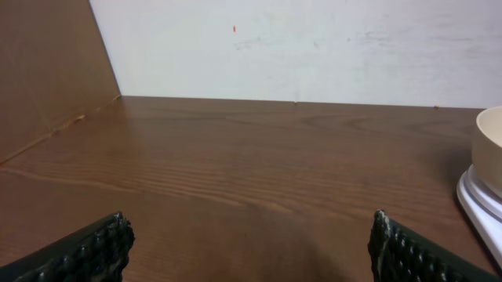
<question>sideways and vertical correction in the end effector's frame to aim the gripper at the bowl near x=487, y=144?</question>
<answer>9.1 inches right, then 1.6 inches down.</answer>
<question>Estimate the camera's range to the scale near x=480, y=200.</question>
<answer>10.7 inches.</answer>
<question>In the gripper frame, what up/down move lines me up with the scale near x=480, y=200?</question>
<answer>4.2 inches down.</answer>
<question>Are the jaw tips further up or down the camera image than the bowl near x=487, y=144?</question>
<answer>Down.</answer>
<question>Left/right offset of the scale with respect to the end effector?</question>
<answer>9.7 inches right.</answer>
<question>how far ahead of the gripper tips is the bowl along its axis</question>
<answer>6.0 inches.</answer>
